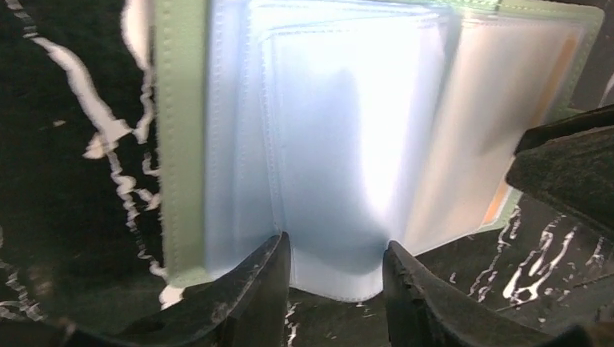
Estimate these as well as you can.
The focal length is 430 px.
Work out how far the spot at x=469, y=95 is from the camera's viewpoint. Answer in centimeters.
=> 14.8 centimeters
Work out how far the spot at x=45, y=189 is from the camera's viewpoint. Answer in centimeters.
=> 12.0 centimeters
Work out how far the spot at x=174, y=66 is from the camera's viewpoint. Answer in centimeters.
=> 11.4 centimeters
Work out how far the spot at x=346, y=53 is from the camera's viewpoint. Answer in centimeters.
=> 12.3 centimeters
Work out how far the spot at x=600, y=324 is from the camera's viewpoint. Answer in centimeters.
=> 3.2 centimeters
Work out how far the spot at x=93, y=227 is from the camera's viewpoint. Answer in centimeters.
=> 13.1 centimeters
